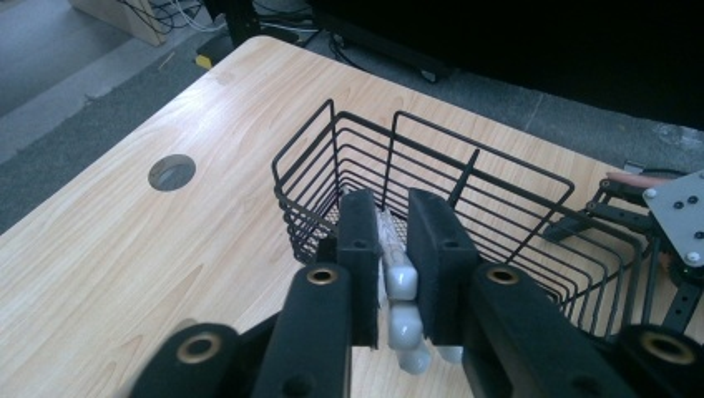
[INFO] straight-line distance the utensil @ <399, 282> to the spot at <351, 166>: 31.1 centimeters
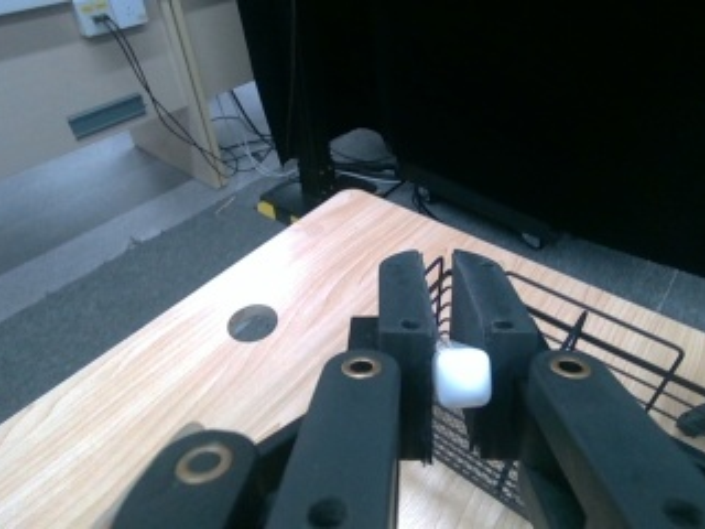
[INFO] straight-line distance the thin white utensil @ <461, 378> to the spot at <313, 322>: 41.3 centimeters
